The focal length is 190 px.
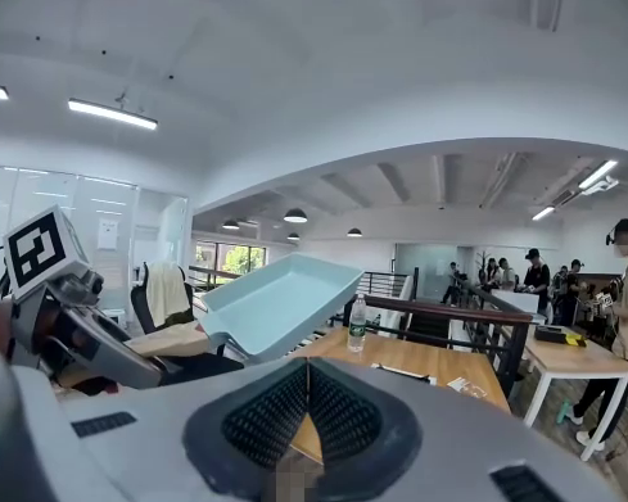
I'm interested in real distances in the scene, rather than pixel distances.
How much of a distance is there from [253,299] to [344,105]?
2.076 m

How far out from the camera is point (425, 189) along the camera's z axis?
5002mm

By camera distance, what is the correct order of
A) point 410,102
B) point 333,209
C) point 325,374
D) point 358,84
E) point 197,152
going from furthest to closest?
point 333,209 > point 197,152 > point 358,84 > point 410,102 > point 325,374

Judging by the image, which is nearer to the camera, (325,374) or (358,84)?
(325,374)

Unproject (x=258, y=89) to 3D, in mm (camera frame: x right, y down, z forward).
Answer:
(-745, -2231, 2183)

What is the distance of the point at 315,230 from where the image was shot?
7340 mm

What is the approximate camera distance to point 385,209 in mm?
6268

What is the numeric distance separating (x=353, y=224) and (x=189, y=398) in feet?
22.705

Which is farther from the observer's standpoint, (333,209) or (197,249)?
(333,209)

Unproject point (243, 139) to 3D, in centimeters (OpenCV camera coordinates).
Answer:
(-107.6, -172.6, 266.3)

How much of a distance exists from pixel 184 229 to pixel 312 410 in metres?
3.956

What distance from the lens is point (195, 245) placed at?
5.227 m

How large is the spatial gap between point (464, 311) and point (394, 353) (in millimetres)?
549

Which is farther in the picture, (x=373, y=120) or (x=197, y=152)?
(x=197, y=152)

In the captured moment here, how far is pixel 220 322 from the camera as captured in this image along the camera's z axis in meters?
0.206

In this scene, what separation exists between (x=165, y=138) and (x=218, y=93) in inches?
57.05

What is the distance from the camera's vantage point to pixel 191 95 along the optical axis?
2131 millimetres

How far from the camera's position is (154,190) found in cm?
272.3

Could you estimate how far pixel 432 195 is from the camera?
527.6 centimetres

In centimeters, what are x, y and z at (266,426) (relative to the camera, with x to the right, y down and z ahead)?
(-1.9, 7.1, 6.0)

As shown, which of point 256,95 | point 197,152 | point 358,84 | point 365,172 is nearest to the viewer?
point 358,84

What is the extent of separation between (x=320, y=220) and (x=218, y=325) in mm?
7196

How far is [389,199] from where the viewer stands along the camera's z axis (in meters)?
5.841
